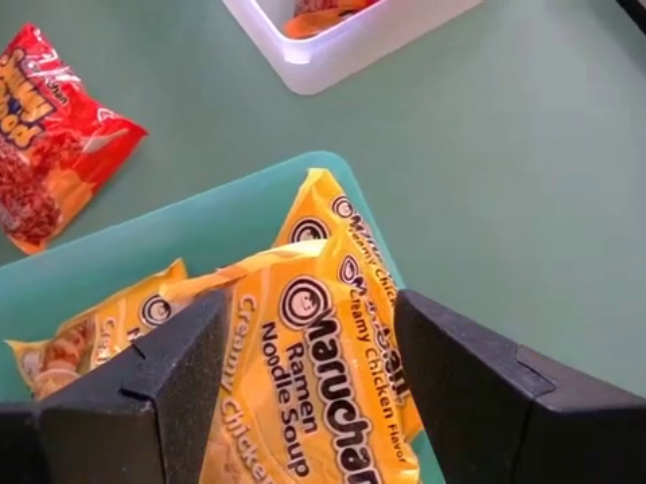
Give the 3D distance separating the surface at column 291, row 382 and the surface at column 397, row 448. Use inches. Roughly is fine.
I'd say 2 in.

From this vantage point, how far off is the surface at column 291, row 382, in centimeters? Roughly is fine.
Looks like 19 cm.

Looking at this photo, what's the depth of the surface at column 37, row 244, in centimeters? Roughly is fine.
Approximately 30 cm.

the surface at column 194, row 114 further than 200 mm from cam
Yes.

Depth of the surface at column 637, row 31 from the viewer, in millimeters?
Looks like 366 mm.

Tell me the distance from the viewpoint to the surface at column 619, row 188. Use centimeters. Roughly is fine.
The depth is 32 cm.

